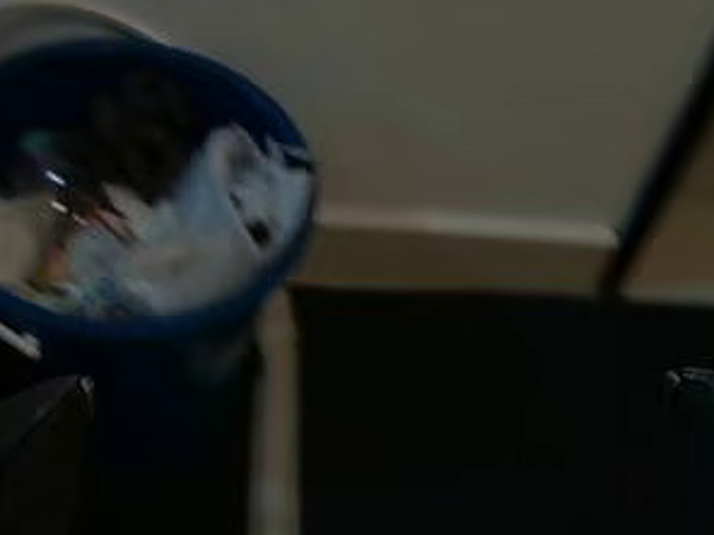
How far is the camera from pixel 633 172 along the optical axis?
41.20 inches

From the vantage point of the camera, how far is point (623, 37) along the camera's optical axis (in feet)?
2.98

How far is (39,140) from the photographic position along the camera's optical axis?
2.770 ft

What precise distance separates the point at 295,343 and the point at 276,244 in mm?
285

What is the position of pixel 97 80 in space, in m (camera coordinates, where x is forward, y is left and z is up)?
(0.842, 0.222, 0.160)

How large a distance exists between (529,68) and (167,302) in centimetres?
40.8

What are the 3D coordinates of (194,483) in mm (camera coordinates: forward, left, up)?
(928, 153, -203)

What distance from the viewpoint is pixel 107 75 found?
84.2cm

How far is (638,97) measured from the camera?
3.159 feet

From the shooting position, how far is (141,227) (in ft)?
2.70

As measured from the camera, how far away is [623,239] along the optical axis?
3.701 feet

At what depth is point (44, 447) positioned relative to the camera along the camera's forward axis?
0.09 meters

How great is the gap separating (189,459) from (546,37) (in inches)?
20.12

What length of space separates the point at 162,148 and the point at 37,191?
11.4cm

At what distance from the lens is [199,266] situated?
2.489 feet

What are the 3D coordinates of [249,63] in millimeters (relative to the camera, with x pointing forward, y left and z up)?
(894, 97, 183)
